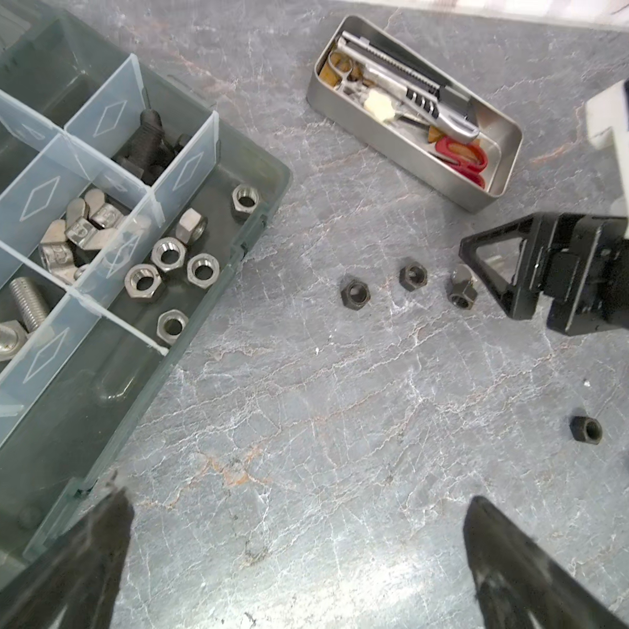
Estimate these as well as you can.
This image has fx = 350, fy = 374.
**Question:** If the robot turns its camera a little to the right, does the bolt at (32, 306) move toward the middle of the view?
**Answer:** No

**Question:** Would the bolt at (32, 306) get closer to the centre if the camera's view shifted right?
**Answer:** No

